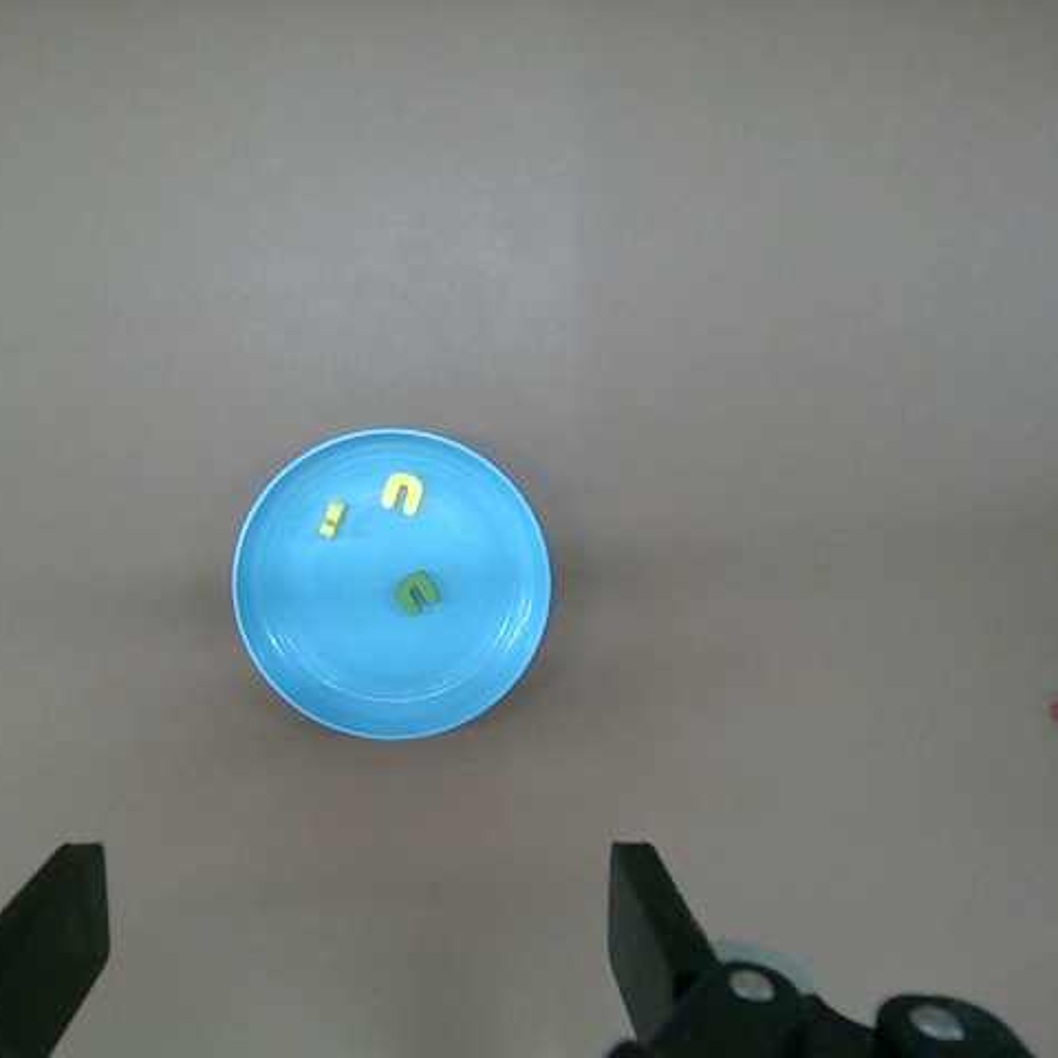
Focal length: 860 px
Prompt: For my lab report, what is the width of the blue plate (cm)?
Response: 19.8

Prompt: The blue plate is how far from the camera (cm)?
Response: 54.7

